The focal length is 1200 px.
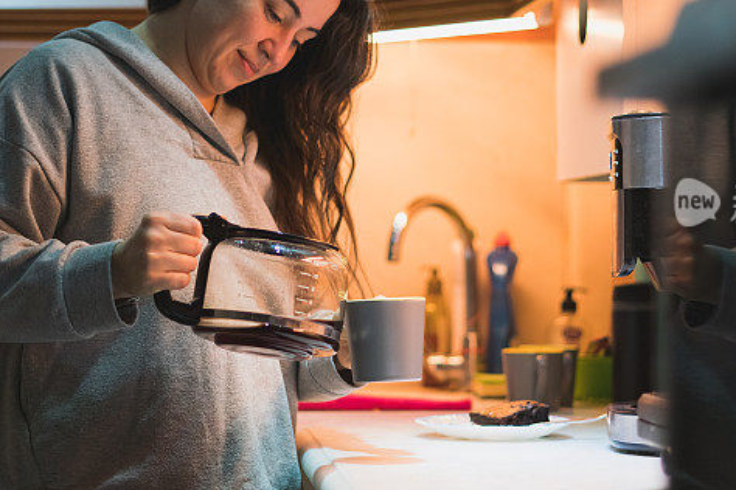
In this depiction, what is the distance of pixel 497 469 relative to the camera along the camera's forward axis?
1.48 metres

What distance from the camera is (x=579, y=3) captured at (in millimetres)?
2089

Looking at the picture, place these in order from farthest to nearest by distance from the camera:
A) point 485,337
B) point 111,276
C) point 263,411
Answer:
point 485,337, point 263,411, point 111,276

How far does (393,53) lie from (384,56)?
2cm

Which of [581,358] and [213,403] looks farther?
[581,358]

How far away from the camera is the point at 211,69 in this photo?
1535 mm

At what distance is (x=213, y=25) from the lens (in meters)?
1.51

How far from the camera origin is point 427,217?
9.13 feet

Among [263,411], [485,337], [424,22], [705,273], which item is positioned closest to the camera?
[705,273]

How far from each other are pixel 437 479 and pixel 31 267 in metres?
0.51

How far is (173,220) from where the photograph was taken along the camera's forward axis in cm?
119

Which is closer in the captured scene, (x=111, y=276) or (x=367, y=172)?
(x=111, y=276)

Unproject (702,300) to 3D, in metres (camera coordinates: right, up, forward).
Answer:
(0.21, -0.04, 0.77)

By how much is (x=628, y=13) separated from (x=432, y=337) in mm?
1048

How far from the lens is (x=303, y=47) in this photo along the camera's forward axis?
173 cm

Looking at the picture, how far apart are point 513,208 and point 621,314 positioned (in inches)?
25.6

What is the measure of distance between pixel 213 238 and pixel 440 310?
1505 mm

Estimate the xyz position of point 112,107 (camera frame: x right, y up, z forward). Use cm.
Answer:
(-30, 16, 142)

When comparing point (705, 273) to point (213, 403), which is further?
point (213, 403)

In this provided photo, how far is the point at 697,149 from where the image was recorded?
2.50ft

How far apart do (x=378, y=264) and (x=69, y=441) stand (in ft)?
4.84

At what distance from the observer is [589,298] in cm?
262

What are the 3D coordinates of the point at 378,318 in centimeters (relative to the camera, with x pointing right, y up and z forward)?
(1, -9, 154)
